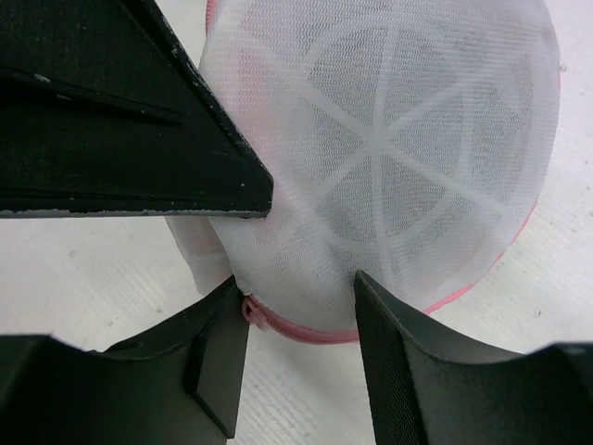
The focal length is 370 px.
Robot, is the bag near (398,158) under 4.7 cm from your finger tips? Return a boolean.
false
